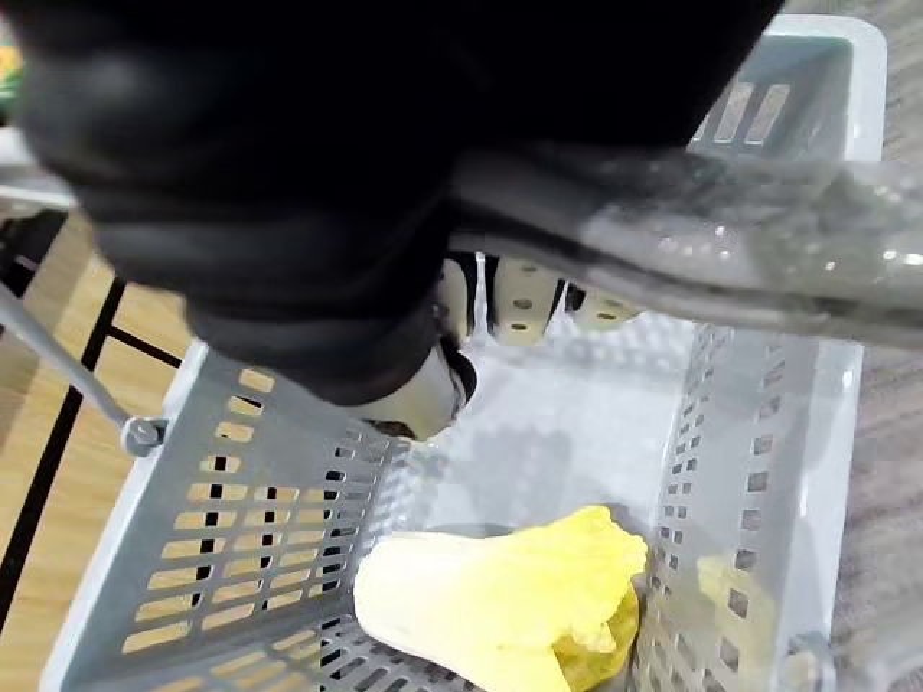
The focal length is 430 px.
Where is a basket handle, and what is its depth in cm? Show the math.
Location: (691, 240)
Edges: (684, 317), (695, 150)
Apparent size = sqrt((695 - 684)**2 + (317 - 150)**2) = 167 px
True size ~ 2.3 cm
Distance = focal length * true size / apparent size = 430 * 2.3 / 167 = 5.9 cm
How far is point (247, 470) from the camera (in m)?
0.248
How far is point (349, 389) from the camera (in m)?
0.077
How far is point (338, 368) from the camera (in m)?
0.070
